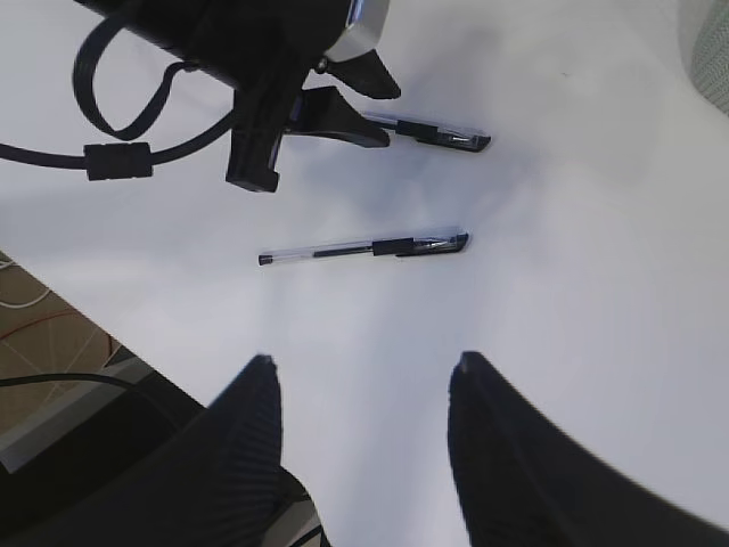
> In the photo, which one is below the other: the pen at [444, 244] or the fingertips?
The fingertips.
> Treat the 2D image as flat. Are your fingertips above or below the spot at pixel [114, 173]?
Below.
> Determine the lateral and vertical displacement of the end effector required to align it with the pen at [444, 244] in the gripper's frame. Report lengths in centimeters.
Right 6.3 cm, then down 8.5 cm.
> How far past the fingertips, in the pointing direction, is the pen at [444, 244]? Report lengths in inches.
10.2 in.
